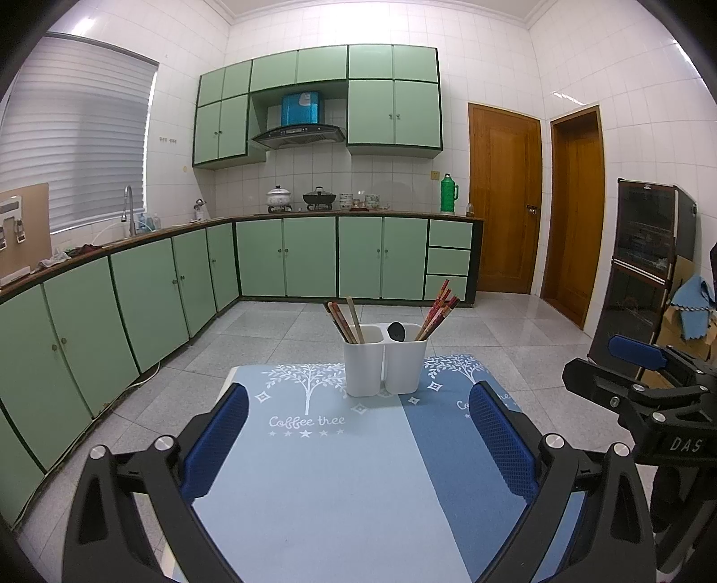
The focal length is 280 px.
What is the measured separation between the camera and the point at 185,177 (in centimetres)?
205.0

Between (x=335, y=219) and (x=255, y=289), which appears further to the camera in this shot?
(x=255, y=289)

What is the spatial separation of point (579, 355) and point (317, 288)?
219.6 cm

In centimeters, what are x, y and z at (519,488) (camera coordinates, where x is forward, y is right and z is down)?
(6.8, 5.6, 6.5)

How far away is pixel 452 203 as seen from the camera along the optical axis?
2.059 meters

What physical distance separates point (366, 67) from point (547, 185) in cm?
217.2

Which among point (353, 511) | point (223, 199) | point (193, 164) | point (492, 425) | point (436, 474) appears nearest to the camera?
point (492, 425)

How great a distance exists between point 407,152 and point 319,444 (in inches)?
96.14

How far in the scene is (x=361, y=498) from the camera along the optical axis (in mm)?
299

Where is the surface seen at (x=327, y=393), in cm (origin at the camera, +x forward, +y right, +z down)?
(51.6, -6.0, 17.3)

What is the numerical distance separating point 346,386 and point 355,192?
7.838 feet

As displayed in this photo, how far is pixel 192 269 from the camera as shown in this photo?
163.6cm

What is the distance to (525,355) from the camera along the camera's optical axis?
60.83 inches

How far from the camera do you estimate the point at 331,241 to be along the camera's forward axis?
2203mm

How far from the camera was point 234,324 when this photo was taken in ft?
6.514

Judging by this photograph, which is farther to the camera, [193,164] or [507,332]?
[193,164]

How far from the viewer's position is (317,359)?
156.8 cm

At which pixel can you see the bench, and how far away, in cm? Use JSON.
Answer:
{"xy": [314, 493], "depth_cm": 30.4}
